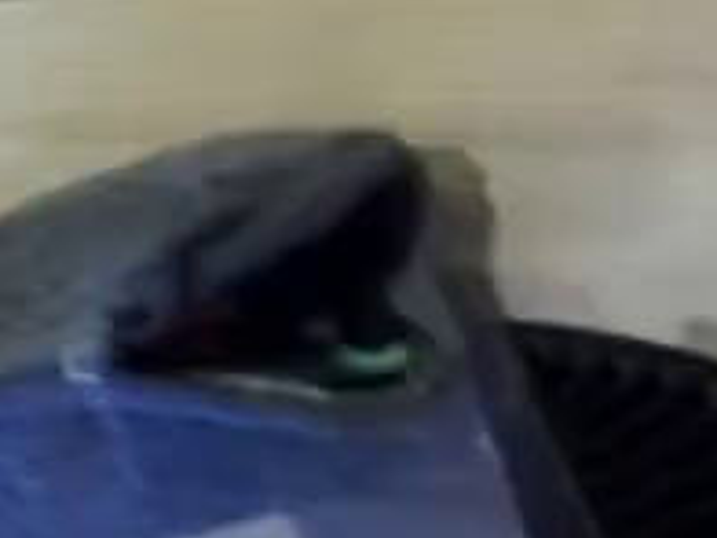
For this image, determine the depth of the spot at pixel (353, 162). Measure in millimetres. Approx. 291mm.
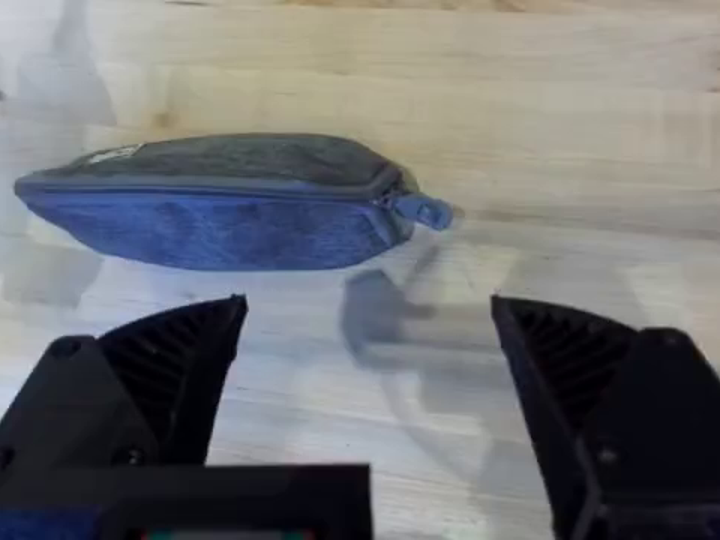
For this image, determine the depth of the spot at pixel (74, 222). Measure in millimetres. Approx. 325mm.
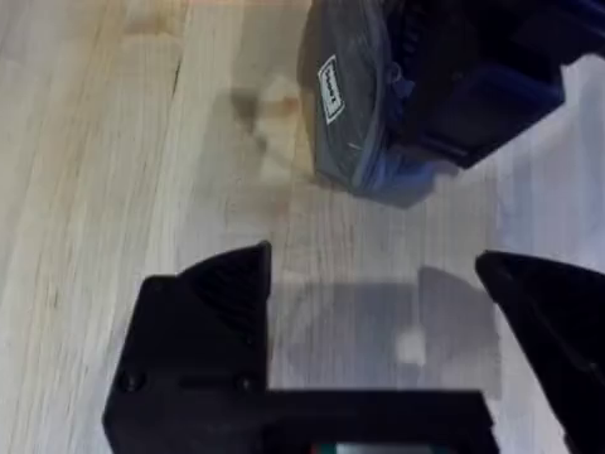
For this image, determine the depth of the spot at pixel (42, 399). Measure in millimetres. Approx. 275mm.
